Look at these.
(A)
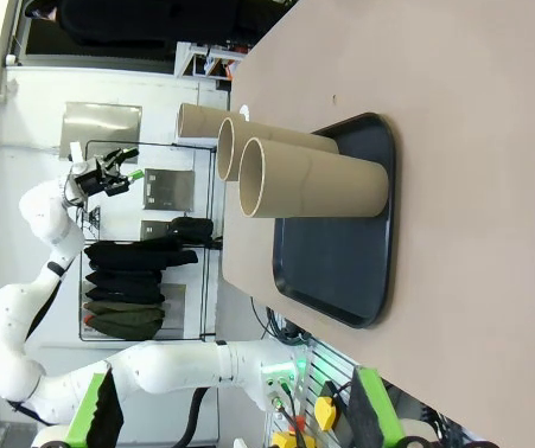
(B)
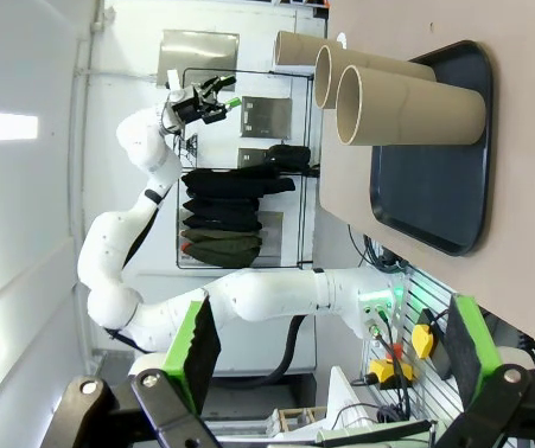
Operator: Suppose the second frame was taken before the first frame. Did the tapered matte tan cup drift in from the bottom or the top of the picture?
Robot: the top
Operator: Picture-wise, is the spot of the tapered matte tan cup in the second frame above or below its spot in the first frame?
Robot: above
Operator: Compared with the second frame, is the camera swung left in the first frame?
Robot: no
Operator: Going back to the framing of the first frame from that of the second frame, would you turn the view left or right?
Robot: right
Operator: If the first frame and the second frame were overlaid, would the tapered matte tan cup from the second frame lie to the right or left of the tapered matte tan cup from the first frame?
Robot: right
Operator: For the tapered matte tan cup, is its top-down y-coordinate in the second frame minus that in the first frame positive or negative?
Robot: negative
